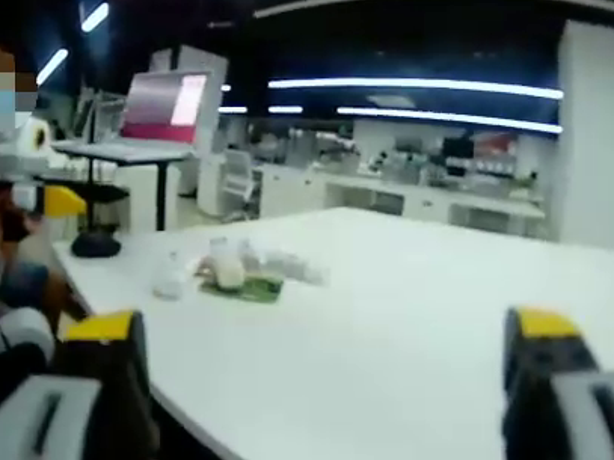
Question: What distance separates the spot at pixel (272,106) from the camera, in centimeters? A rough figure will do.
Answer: 495

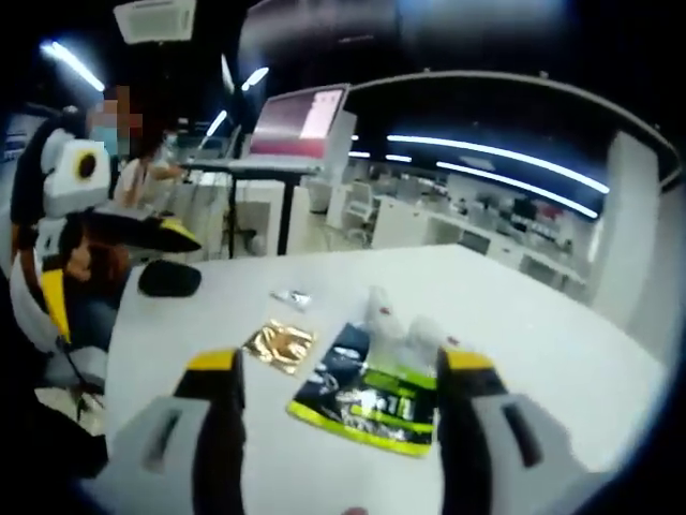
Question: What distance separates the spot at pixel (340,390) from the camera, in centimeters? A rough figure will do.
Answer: 17

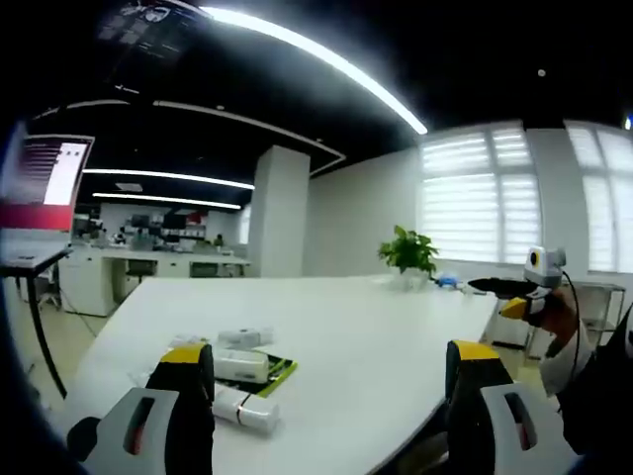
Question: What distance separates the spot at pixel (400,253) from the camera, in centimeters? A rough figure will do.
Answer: 113

